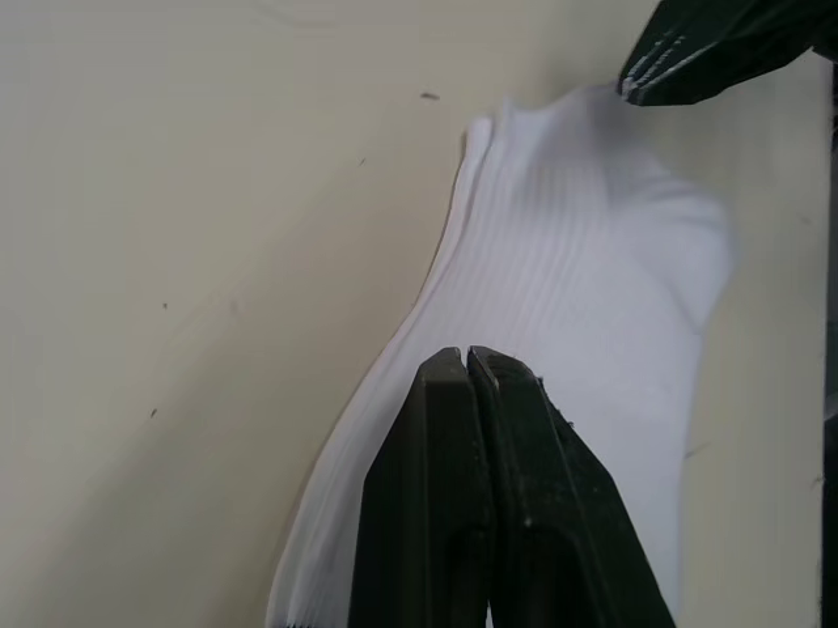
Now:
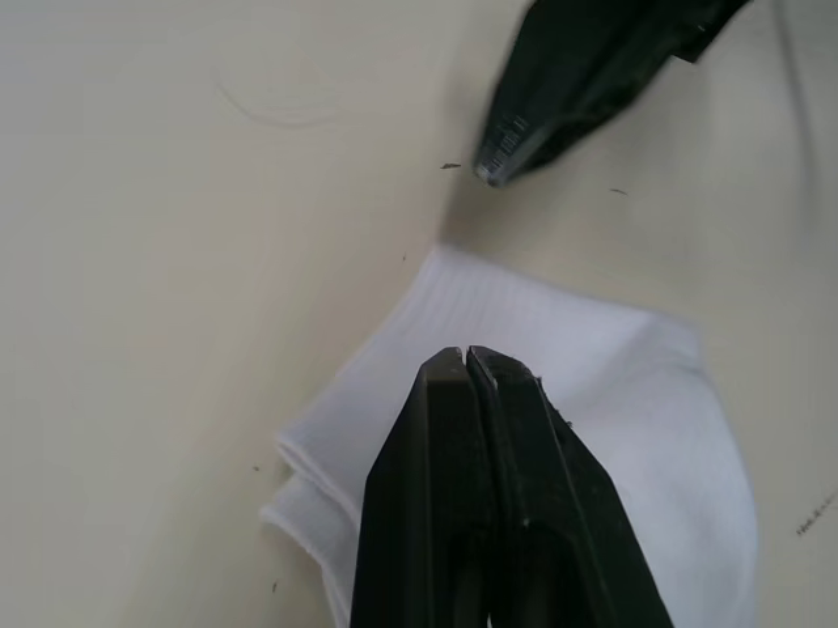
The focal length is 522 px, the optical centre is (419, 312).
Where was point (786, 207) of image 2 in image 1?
[720, 207]
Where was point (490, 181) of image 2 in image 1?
moved
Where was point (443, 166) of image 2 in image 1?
[420, 90]
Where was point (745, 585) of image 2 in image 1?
hidden
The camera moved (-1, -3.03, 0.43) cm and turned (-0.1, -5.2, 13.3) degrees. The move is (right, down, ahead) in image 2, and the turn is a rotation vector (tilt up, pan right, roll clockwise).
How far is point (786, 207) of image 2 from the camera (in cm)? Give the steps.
Same point in image 1: (720, 207)
Lens distortion: small
Corrected for the turn = (720, 207) rotated by (0.1, 5.2, -13.3) degrees = (751, 124)
Disparity in y = 124 - 207 = -83 px
Pixels from centre = 124 - 312 = -188 px
Depth = (focal length × move down - pixels from centre × move ahead) / disparity = (522 × (-3.03) - (-188) × 0.43) / (-83) = (-1581.66 - (-80.84)) / (-83) = -1500.82 / (-83) = 18.1 cm
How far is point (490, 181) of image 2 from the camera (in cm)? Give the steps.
Same point in image 1: it moved, so can't triangulate
Estimated depth ≈ 12.0 cm
